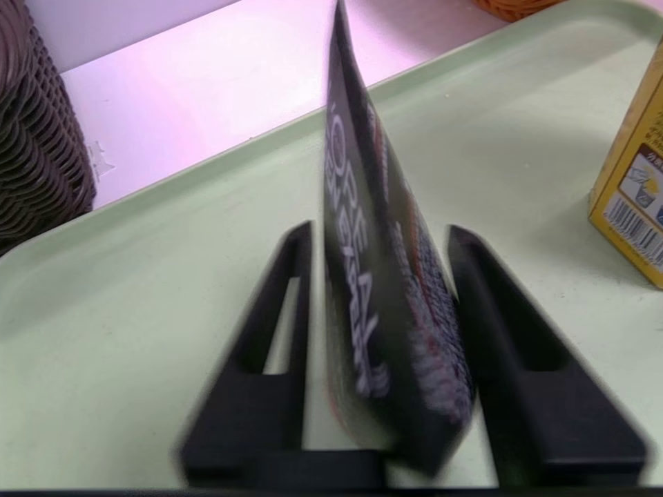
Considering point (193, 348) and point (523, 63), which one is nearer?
point (193, 348)

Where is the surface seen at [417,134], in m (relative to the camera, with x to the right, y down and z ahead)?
(0.045, -0.060, 0.234)

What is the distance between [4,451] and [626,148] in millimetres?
266

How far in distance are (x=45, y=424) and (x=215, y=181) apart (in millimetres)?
134

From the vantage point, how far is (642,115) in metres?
0.141

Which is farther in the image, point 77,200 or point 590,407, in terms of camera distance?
point 77,200

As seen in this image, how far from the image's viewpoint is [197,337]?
0.193 meters

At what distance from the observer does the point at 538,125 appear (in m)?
0.223

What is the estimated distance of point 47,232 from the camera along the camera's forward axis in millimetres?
225

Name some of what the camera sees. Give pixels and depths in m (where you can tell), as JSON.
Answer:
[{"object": "dark tube", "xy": [386, 290]}, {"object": "green tray", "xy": [109, 332], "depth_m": 0.203}]

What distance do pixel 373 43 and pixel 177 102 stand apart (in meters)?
0.133

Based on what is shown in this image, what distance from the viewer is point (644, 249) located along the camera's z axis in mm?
164

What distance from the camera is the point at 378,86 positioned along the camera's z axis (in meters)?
0.245

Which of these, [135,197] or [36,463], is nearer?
[36,463]

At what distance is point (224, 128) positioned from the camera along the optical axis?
270 millimetres

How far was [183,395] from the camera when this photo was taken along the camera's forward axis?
0.593 feet

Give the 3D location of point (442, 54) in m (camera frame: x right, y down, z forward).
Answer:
(0.068, -0.119, 0.271)

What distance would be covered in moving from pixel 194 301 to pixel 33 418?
80 millimetres
